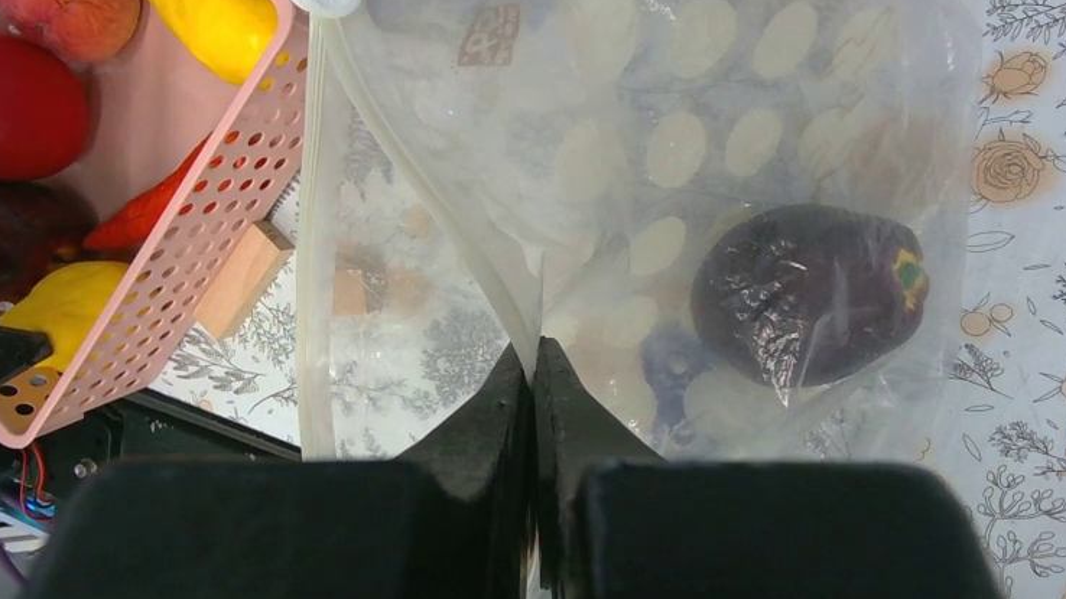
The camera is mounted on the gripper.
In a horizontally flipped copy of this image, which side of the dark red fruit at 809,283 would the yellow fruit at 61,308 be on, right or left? Right
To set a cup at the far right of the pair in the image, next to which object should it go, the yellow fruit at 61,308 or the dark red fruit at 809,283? The dark red fruit
